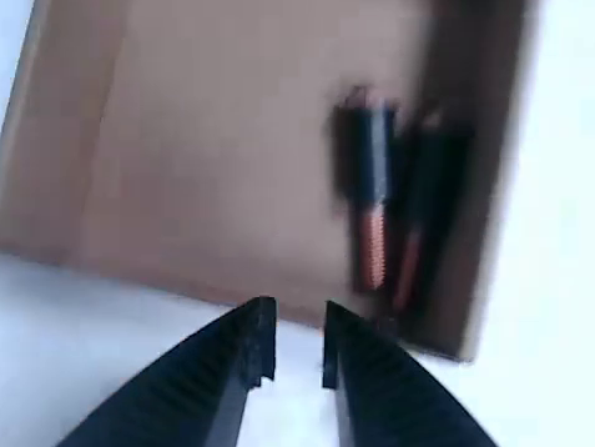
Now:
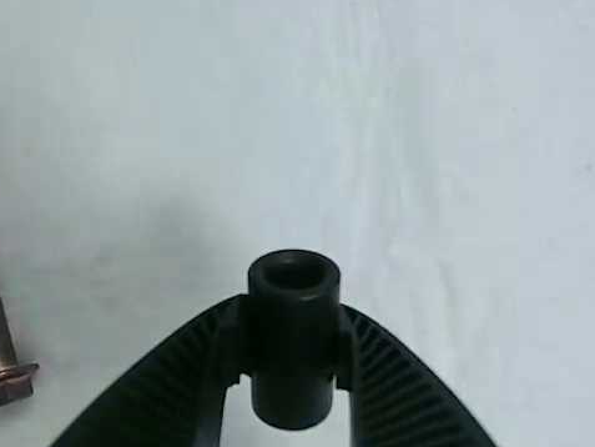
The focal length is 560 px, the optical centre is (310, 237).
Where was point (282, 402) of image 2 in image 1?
out of view
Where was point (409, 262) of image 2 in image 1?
out of view
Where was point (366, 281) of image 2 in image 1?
out of view
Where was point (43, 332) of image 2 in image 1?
out of view
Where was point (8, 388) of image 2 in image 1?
out of view
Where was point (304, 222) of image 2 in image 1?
out of view
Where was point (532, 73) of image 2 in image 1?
out of view
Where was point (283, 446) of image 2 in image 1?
out of view
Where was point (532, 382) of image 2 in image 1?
out of view
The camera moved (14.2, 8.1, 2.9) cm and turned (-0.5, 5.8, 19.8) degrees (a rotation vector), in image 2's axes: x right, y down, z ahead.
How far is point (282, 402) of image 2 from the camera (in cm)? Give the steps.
Same point in image 1: out of view, so can't triangulate
Depth by eye: about 13.0 cm
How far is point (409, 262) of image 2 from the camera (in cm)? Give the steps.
Same point in image 1: out of view, so can't triangulate
Depth by eye: about 17.9 cm
